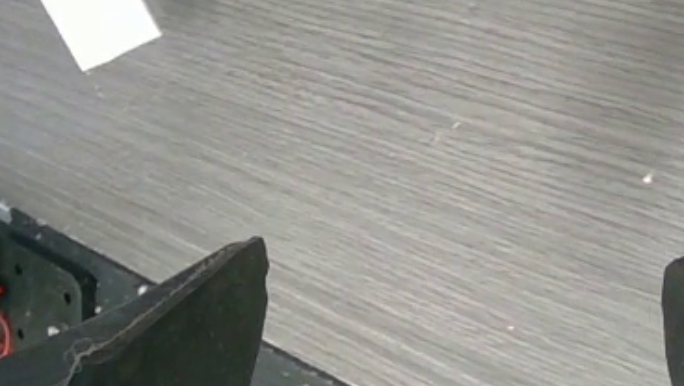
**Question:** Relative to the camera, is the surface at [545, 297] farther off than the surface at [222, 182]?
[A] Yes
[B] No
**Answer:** B

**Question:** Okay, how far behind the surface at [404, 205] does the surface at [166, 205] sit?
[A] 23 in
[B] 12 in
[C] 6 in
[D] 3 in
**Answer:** D

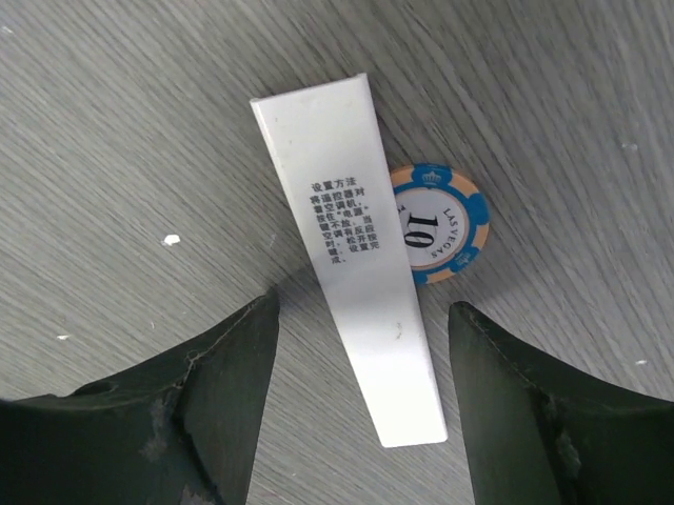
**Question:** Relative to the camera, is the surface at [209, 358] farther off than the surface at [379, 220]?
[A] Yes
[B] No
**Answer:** B

